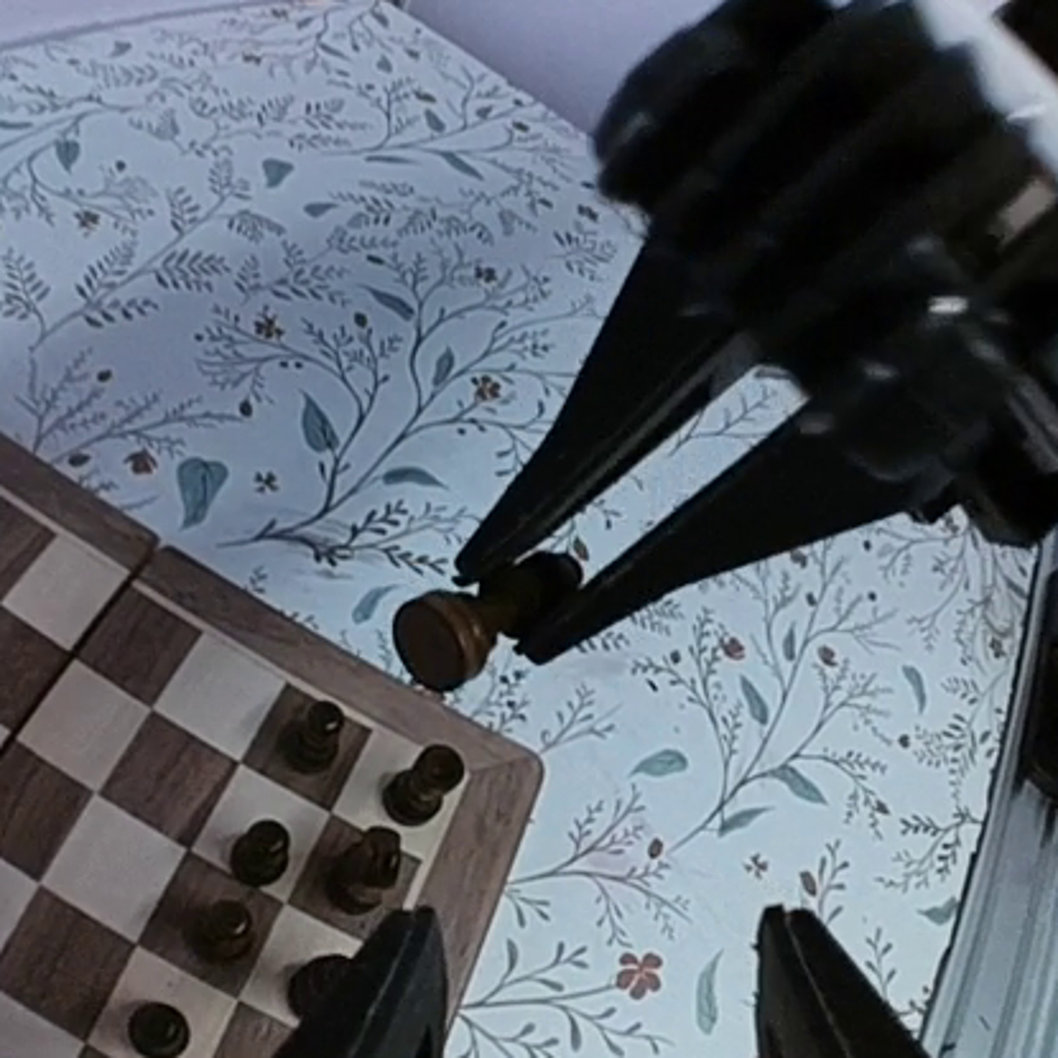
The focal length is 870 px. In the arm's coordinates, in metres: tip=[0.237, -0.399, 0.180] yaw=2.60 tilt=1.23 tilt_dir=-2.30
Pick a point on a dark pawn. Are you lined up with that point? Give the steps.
Dark pawn: at (258, 857)
Spot straight below the gripper: (330, 1053)
Error right in the picture ≈ -0.032 m
Error up in the picture ≈ 0.045 m
Picture right, in the arm's axes = (cos(yaw), sin(yaw)) = (cos(2.60), sin(2.60)) = (-0.857, 0.516)
Picture up, in the arm's axes = (-sin(yaw), cos(yaw)) = (-0.516, -0.857)
Move = error right × picture right + error up × picture up = -0.032 × (-0.857, 0.516) + 0.045 × (-0.516, -0.857) = (0.004, -0.055) m
Goal = tip + move = (0.237, -0.399) + (0.004, -0.055) = (0.241, -0.454) m
Length of the move = √(0.004² + (-0.055)²) = 0.055 m
Lined up (within 0.02 m)? 0.055 ≥ 0.02, so no
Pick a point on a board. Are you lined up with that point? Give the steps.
Board: at (36, 903)
Spot straight below the gripper: (330, 1053)
Error right in the picture ≈ -0.087 m
Error up in the picture ≈ 0.019 m
Picture right, in the arm's axes = (cos(yaw), sin(yaw)) = (cos(2.60), sin(2.60)) = (-0.857, 0.516)
Picture up, in the arm's axes = (-sin(yaw), cos(yaw)) = (-0.516, -0.857)
Move = error right × picture right + error up × picture up = -0.087 × (-0.857, 0.516) + 0.019 × (-0.516, -0.857) = (0.065, -0.061) m
Goal = tip + move = (0.237, -0.399) + (0.065, -0.061) = (0.302, -0.460) m
Length of the move = √(0.065² + (-0.061)²) = 0.089 m
Lined up (within 0.02 m)? 0.089 ≥ 0.02, so no
